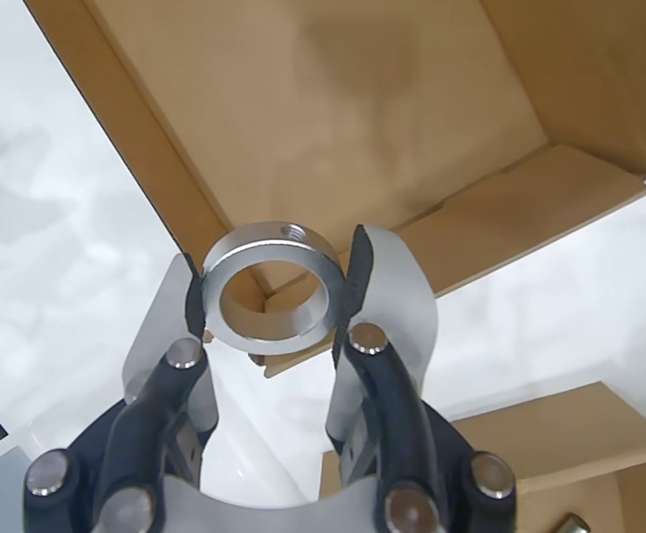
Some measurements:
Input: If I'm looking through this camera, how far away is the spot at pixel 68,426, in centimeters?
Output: Approximately 32.1 cm.
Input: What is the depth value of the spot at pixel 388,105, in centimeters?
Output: Estimated at 23.9 cm.
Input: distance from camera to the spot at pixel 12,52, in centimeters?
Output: Depth: 24.0 cm.
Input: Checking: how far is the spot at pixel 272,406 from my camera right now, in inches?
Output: 12.1 in from the camera.
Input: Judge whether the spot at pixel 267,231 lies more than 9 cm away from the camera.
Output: yes
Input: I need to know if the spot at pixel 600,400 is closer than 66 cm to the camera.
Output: yes
